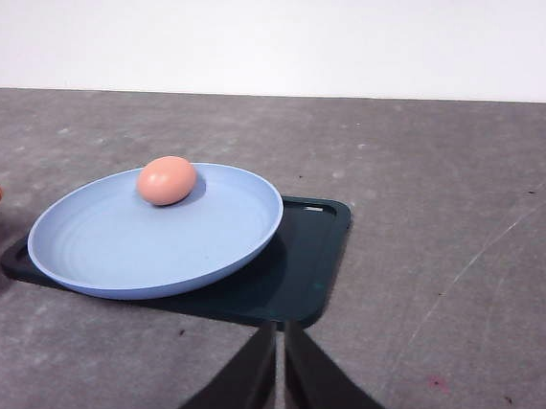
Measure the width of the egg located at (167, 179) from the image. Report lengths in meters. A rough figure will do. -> 0.05 meters.
